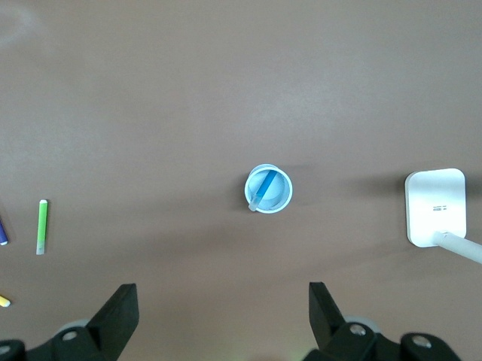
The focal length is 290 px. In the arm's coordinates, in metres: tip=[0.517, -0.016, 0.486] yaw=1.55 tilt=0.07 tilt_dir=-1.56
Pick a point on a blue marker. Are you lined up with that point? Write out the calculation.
Blue marker: pixel (254, 202)
Spot straight below the gripper: (250, 184)
Offset right in the image ≈ 0.011 m
Offset up in the image ≈ -0.030 m
Image right, in the arm's axes = (cos(yaw), sin(yaw)) = (cos(1.55), sin(1.55)) = (0.021, 1.000)
Image up, in the arm's axes = (-sin(yaw), cos(yaw)) = (-1.000, 0.021)
Move = offset right * image right + offset up * image up = 0.011 * (0.021, 1.000) + (-0.030) * (-1.000, 0.021) = (0.030, 0.010) m
Target = tip + move = (0.517, -0.016) + (0.030, 0.010) = (0.547, -0.006) m
Distance to move = sqrt(0.030^2 + 0.010^2) = 0.032 m
Lined up (within 0.02 m)? 0.032 >= 0.02, so no
